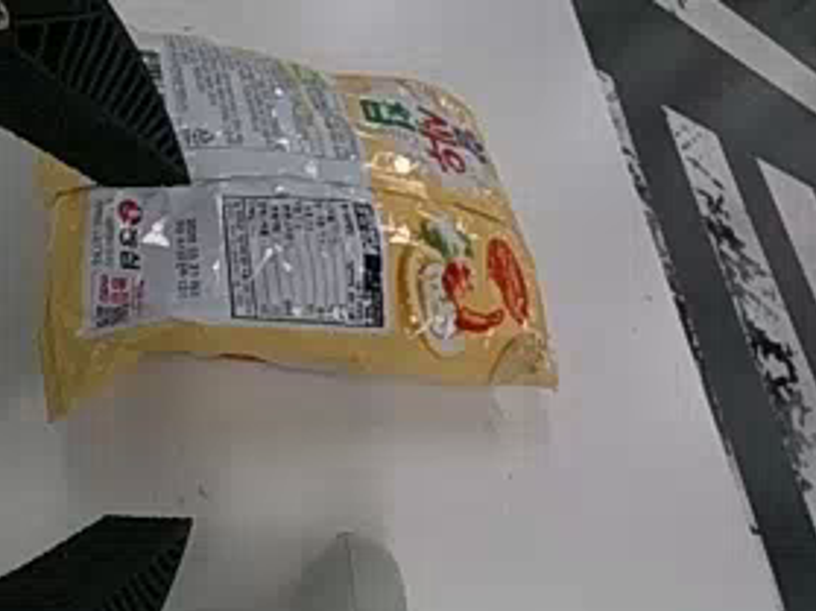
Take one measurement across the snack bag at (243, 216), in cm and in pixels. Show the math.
Real span ~ 21.9 cm
Endpoints: (54, 229), (507, 200)
Span in the image = sqrt((507 - 54)**2 + (229 - 200)**2) = 454 px
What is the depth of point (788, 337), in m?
2.41
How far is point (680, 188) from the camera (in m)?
2.43
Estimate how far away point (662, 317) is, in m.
0.49
